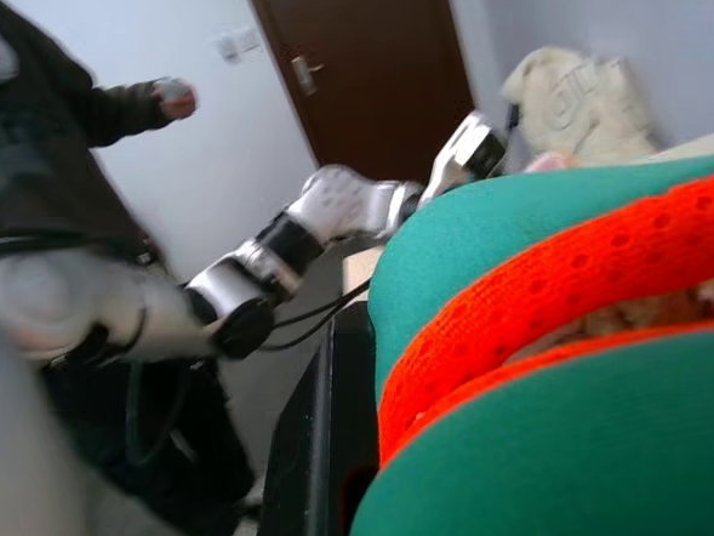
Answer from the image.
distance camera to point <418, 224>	8 centimeters
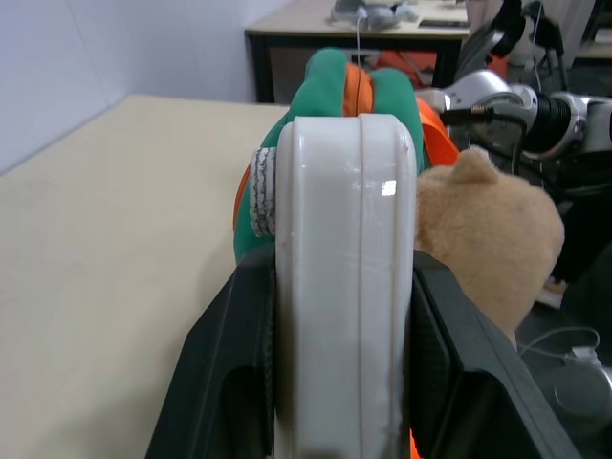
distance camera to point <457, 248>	14 centimeters
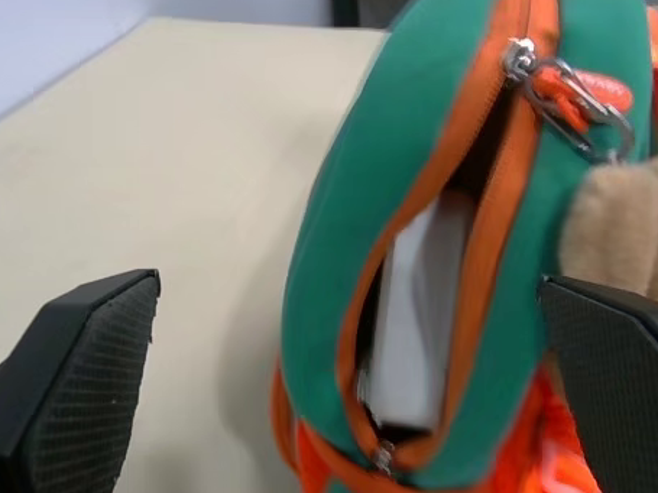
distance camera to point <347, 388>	16 centimeters
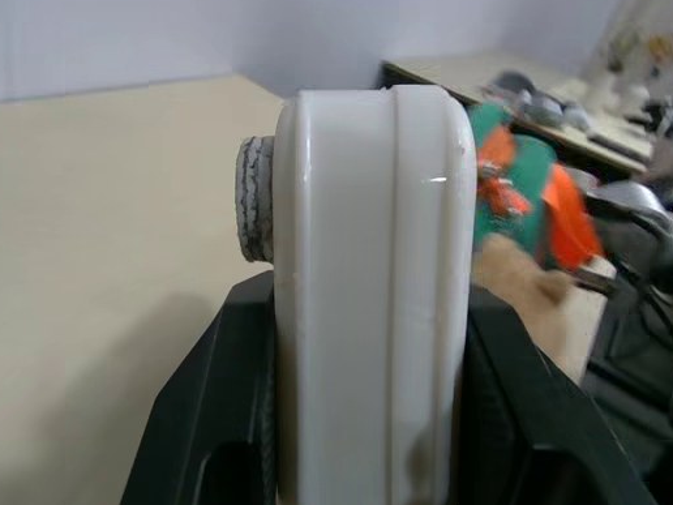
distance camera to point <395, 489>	7 centimeters
